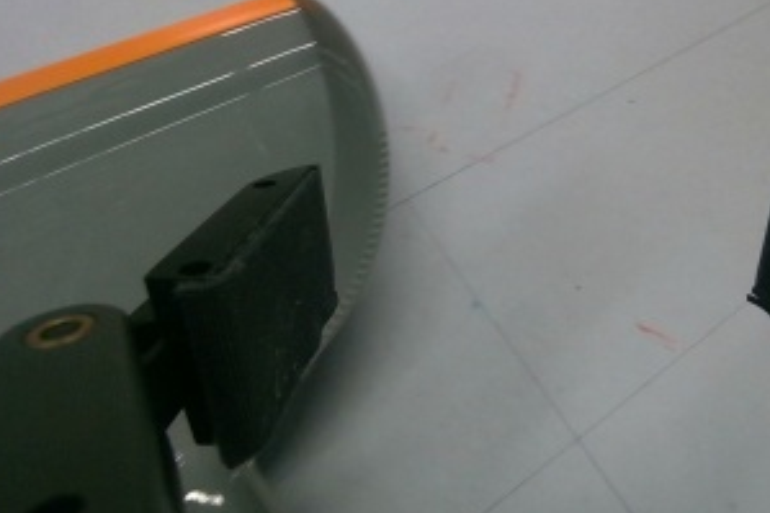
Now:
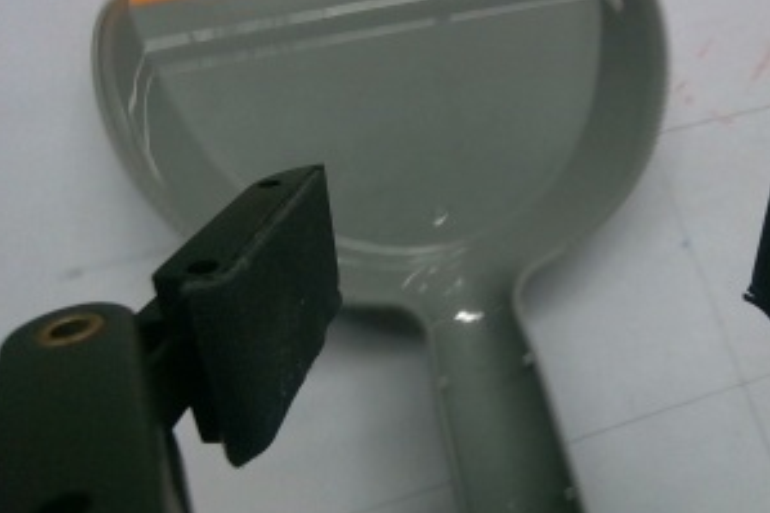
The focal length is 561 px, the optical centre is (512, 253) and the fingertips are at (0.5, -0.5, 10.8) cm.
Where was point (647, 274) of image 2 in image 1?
[441, 352]
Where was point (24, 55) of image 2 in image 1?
out of view
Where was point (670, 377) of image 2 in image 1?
[496, 462]
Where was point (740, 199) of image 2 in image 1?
[524, 239]
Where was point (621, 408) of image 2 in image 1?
out of view
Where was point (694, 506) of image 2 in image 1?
out of view
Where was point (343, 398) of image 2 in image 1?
out of view
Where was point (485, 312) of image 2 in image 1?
[223, 489]
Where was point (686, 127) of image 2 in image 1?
[447, 178]
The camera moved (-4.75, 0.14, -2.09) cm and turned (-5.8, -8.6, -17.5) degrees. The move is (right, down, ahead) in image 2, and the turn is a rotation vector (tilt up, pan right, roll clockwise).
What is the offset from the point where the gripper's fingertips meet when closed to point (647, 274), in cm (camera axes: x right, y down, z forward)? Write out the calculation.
In image 1: (441, 352)
Lens distortion: small
Without the rotation = (441, 352) rotated by (5.8, 8.6, 17.5) degrees = (507, 282)
Parallax in x = 507 - 647 = -140 px
Pixels from centre = 507 - 512 = -5 px
Depth = (focal length * move right - pixels from centre * move ahead) / parallax = (561 * (-4.75) - (-5) * (-2.09)) / (-140) = (-2664.75 - 10.45) / (-140) = -2675.2 / (-140) = 19.1 cm
Right of the camera = (x - centre x) * depth / focal length = (647 - 512) * 19.1 / 561 = 4.6 cm
Down from the camera = (y - centre y) * depth / focal length = (274 - 253) * 19.1 / 561 = 0.7 cm
Offset = (right, down, depth) - fingertips = (4.6, 0.7, 19.1) - (0.5, -0.5, 10.8) = (4.1, 1.2, 8.3) cm
Between the fingers? no
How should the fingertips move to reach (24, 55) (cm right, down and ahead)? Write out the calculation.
In image 1: out of view, so can't triangulate
Estimated depth: about 19.0 cm
Right of the camera: about -16.7 cm
Down from the camera: about -6.8 cm
Offset = (right, down, depth) - fingertips = (-16.7, -6.8, 19.0) - (0.5, -0.5, 10.8) = (-17.2, -6.3, 8.2) cm
Between the fingers? no
